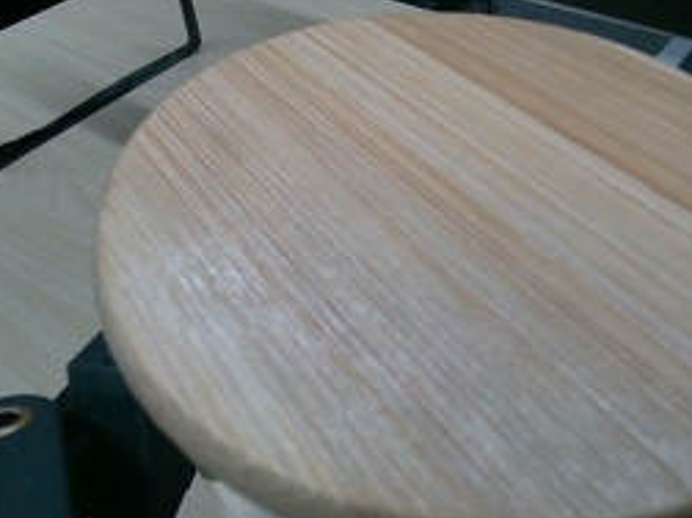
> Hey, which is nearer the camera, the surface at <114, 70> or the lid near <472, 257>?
lid near <472, 257>
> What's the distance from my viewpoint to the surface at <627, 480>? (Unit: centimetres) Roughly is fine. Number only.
5
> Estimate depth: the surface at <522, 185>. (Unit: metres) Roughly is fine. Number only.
0.07
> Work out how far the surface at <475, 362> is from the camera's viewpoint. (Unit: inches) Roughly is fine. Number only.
2
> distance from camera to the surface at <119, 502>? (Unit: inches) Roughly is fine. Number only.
3
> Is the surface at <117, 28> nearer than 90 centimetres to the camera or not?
Yep.
